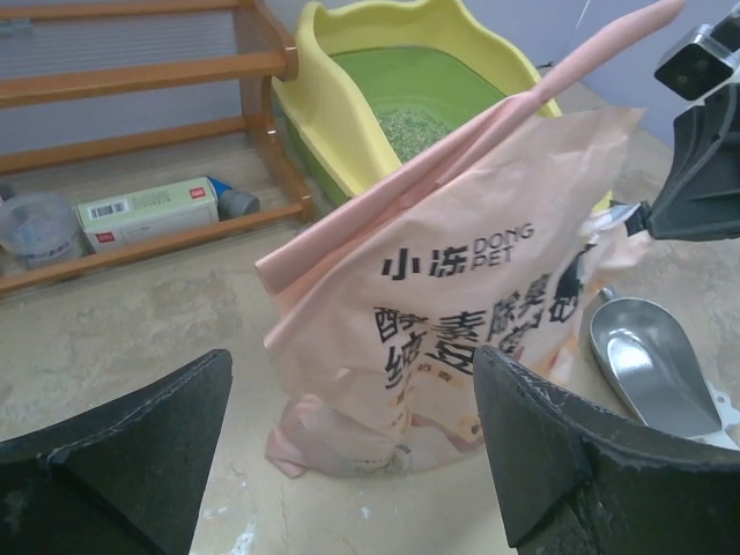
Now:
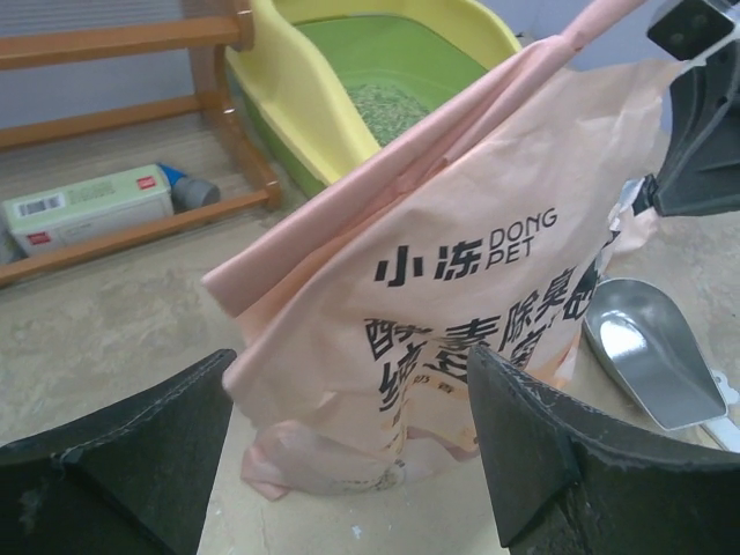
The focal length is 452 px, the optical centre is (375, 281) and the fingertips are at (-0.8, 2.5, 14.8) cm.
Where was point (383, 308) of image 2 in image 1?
[388, 298]
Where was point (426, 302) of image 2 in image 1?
[422, 294]
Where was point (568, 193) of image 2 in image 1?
[542, 212]
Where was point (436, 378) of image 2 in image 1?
[436, 367]
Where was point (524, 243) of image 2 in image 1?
[504, 250]
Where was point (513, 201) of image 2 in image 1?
[493, 217]
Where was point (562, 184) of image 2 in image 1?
[537, 204]
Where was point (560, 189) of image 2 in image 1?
[535, 208]
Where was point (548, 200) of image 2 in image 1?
[524, 217]
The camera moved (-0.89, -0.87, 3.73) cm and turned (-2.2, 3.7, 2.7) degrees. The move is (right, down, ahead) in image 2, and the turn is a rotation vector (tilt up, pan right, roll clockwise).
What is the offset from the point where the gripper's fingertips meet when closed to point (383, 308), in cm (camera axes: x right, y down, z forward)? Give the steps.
Match in image 1: (388, 298)
Lens distortion: small
Without the rotation = (388, 298) rotated by (2.2, -3.7, -2.7) degrees = (359, 281)
Shift in y = 281 − 308 = -27 px
Pixels from centre = 281 − 281 = 0 px
Depth = (focal length × move down − pixels from centre × move ahead) / shift = (452 × (-0.87) − 0 × 3.73) / (-27) = (-393.24 − 0) / (-27) = -393.24 / (-27) = 14.6 cm
Right of the camera = (x − centre x) × depth / focal length = (383 − 375) × 14.6 / 452 = 0.3 cm
Down from the camera = (y − centre y) × depth / focal length = (308 − 281) × 14.6 / 452 = 0.9 cm
From the fingertips = (right, down, depth) − fingertips = (0.3, 0.9, 14.6) − (-0.8, 2.5, 14.8) = (1.1, -1.6, -0.2) cm
Would closing now pinch that exact spot? maybe
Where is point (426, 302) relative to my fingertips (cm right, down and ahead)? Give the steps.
Match in image 1: (422, 294)
Lens distortion: small
Without the rotation = (422, 294) rotated by (2.2, -3.7, -2.7) degrees = (393, 275)
Shift in x = 393 − 426 = -33 px
Pixels from centre = 393 − 375 = 18 px
Depth = (focal length × move right − pixels from centre × move ahead) / shift = (452 × (-0.89) − 18 × 3.73) / (-33) = (-402.28 − 67.14) / (-33) = -469.42 / (-33) = 14.2 cm
Right of the camera = (x − centre x) × depth / focal length = (426 − 375) × 14.2 / 452 = 1.6 cm
Down from the camera = (y − centre y) × depth / focal length = (302 − 281) × 14.2 / 452 = 0.7 cm
From the fingertips = (right, down, depth) − fingertips = (1.6, 0.7, 14.2) − (-0.8, 2.5, 14.8) = (2.4, -1.8, -0.6) cm
Would closing now pinch that exact spot? maybe
